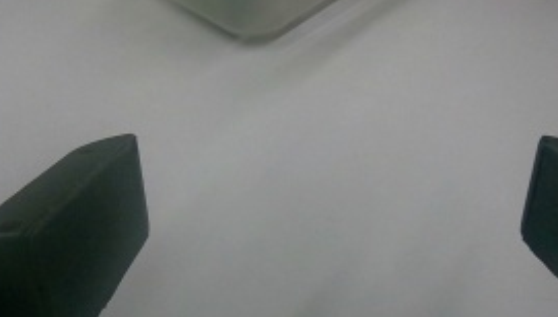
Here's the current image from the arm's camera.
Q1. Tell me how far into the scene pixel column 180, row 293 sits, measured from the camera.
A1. approximately 14.8 centimeters

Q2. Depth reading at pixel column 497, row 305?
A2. approximately 13.6 centimeters

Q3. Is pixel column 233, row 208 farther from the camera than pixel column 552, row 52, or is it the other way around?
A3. pixel column 552, row 52

